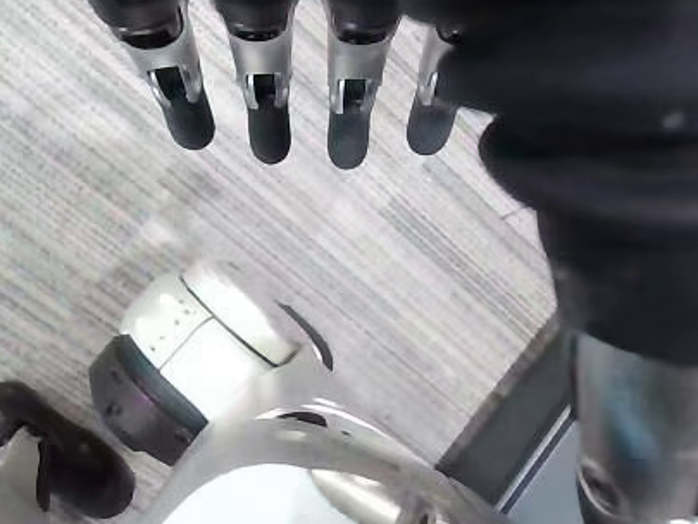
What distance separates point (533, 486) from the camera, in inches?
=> 20.4 in
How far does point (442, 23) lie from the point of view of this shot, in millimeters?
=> 67 mm
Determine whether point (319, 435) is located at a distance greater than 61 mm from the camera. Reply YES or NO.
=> YES
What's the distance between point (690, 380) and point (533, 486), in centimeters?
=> 50.4 cm
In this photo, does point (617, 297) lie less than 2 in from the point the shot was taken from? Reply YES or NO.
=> NO
